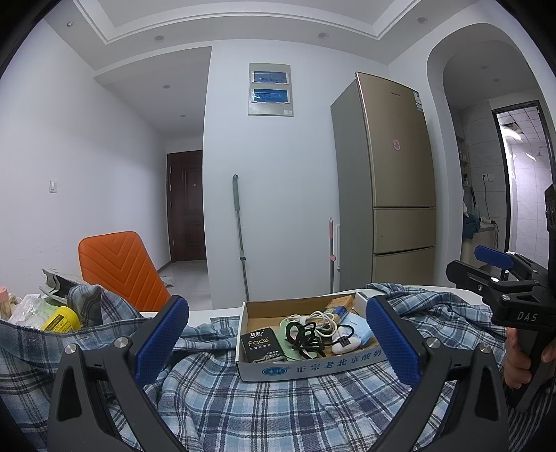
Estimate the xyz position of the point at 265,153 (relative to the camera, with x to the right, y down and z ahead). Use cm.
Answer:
(-8.7, -56.3, 140.2)

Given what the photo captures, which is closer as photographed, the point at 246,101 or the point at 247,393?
the point at 247,393

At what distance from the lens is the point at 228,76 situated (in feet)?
4.208

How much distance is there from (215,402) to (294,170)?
1.422 m

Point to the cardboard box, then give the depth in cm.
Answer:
(306, 368), 23.8 cm

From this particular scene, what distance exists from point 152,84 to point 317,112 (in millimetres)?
1870

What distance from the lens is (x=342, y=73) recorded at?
1413mm

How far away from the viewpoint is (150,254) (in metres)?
2.975

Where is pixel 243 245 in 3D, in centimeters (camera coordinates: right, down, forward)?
(-23.4, 7.5, 144.1)

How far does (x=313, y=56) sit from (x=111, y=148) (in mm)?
2321

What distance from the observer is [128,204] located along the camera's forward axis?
2.280m

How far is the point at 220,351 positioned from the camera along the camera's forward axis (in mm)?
295

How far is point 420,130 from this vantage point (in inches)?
40.20

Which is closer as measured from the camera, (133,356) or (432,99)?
(133,356)

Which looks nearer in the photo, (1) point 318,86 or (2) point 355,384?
(2) point 355,384

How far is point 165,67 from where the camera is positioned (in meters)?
1.381

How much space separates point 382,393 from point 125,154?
3096 millimetres

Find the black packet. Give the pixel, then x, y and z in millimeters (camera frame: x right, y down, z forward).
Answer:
(262, 344), at (-21, 151, 266)

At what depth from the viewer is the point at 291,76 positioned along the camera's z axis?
4.446 feet
